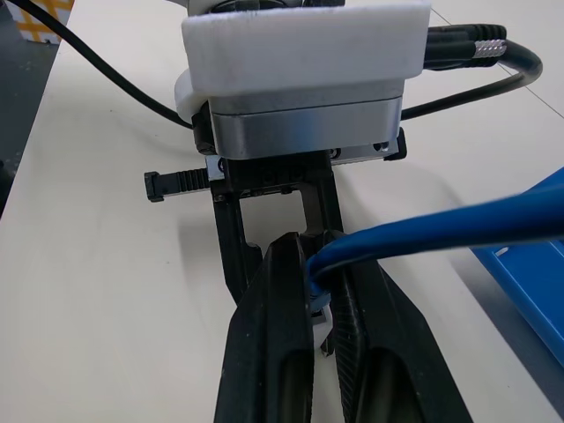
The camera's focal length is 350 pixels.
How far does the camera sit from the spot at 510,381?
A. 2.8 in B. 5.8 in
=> B. 5.8 in
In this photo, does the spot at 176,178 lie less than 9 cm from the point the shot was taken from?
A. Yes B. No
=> B. No
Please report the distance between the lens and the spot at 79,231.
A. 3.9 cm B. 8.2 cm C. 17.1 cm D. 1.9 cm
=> C. 17.1 cm
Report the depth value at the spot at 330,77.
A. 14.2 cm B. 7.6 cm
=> B. 7.6 cm
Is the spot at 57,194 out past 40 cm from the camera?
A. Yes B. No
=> B. No
